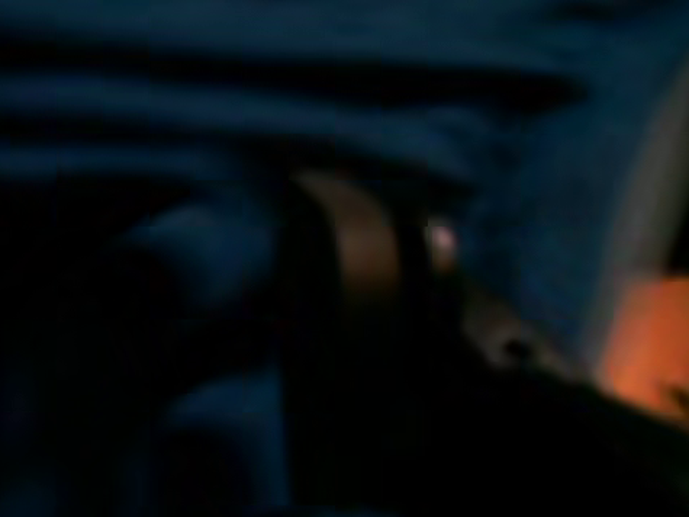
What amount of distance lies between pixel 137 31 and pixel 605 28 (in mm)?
190

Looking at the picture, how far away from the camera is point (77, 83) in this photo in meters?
0.147

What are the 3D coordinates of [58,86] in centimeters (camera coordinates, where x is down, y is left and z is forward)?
(-3.3, 5.4, 14.5)

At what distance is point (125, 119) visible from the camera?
0.496 ft

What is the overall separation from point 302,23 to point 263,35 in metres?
0.016

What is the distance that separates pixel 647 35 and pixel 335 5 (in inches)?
5.84

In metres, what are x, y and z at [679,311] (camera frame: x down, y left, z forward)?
(0.126, -0.737, 2.007)

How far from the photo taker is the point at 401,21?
223 millimetres

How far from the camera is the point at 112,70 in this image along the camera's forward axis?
0.151m

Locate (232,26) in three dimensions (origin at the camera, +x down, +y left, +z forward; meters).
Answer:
(-0.052, 0.026, 0.181)

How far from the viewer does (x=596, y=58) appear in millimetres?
288

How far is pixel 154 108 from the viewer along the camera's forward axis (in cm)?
15.5

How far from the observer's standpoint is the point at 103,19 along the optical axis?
0.157 metres

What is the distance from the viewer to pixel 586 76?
0.280 meters

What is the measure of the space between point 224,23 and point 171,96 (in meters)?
0.030

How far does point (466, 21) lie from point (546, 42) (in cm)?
3.7

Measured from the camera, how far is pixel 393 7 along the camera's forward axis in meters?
0.225
